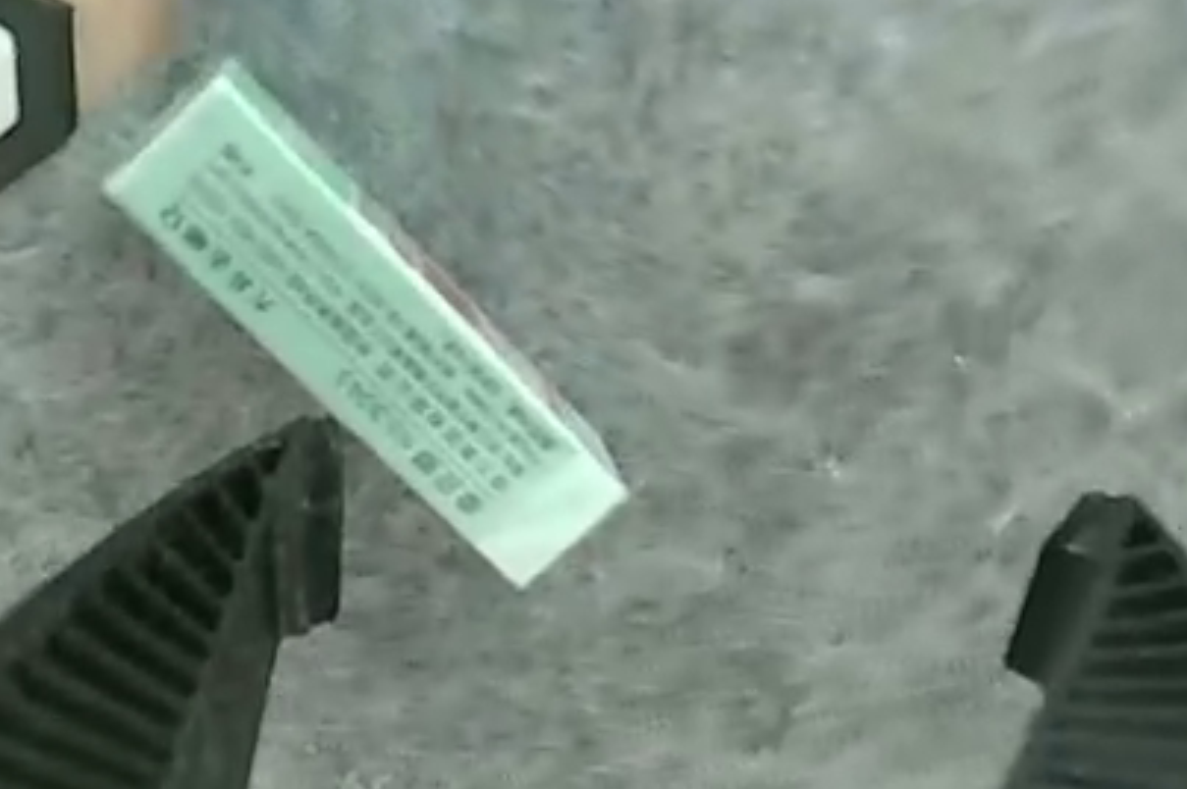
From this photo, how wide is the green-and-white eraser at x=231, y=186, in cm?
roughly 1.7 centimeters
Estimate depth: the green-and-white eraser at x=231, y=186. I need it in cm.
roughly 12.1 centimeters
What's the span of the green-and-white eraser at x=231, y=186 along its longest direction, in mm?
roughly 57 millimeters
